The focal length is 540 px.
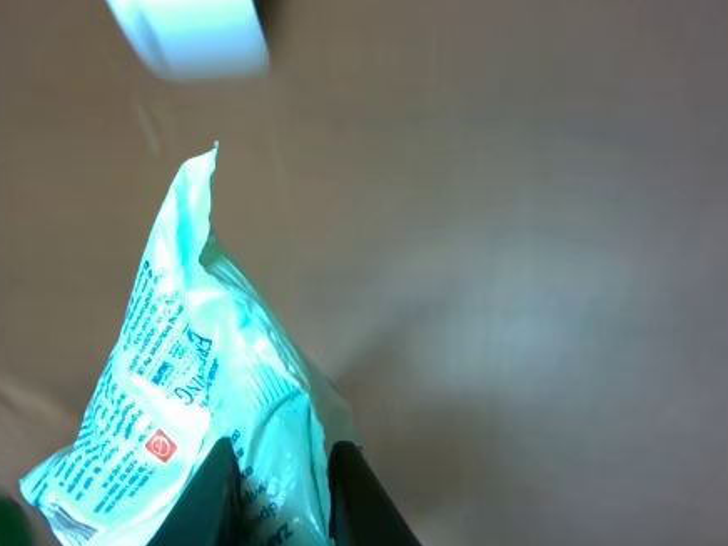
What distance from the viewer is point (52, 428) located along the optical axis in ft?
0.937

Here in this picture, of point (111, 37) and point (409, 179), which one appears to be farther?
point (111, 37)

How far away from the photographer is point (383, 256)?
0.273 metres

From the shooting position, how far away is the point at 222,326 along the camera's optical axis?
9.7 cm

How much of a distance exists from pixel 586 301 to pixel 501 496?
0.303 ft

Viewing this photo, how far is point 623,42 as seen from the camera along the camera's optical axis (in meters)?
0.275

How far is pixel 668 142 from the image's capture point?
260 mm

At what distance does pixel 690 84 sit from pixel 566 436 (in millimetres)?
169

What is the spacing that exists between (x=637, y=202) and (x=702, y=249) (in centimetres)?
3.2

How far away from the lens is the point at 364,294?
27.0 cm

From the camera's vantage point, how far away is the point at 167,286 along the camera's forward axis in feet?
0.347

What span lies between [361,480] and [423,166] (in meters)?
0.222

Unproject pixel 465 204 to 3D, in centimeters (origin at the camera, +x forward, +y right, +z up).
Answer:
(27.1, 4.8, 3.3)

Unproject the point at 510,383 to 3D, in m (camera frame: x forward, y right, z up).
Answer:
(0.249, 0.063, -0.049)

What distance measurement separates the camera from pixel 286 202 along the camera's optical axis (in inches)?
11.40

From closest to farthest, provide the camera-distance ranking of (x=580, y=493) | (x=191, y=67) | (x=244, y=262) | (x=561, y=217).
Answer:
(x=580, y=493), (x=561, y=217), (x=244, y=262), (x=191, y=67)

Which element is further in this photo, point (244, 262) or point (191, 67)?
point (191, 67)

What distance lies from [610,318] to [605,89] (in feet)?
0.359

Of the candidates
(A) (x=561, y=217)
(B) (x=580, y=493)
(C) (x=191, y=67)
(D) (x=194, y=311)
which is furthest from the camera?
(C) (x=191, y=67)

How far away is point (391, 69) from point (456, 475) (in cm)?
20.7

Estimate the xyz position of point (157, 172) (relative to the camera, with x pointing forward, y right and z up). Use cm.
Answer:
(31.1, -12.3, 6.0)

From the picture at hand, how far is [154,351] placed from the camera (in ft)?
0.352

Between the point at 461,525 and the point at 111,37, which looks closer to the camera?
the point at 461,525
